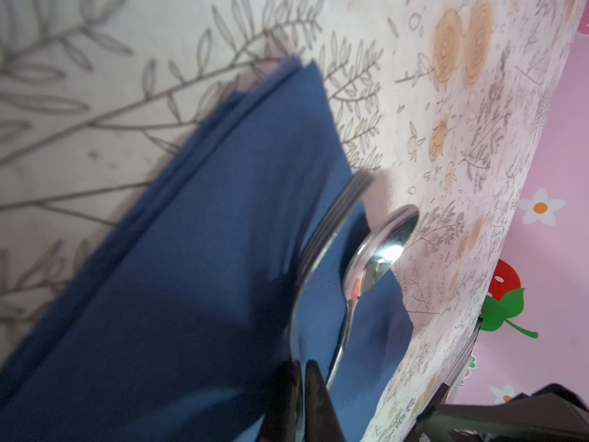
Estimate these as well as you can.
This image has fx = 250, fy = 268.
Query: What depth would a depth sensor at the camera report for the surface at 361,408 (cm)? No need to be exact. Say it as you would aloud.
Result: Fifteen centimetres.
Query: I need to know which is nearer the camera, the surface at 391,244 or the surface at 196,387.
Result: The surface at 196,387.
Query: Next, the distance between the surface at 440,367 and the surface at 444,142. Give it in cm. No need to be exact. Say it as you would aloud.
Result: Thirty-two centimetres.
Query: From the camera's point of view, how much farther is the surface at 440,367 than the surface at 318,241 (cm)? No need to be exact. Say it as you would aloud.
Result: Twenty-five centimetres.
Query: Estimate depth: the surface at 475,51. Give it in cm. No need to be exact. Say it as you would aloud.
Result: Fourteen centimetres.
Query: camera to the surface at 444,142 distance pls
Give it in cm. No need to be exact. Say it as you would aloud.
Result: Fourteen centimetres.
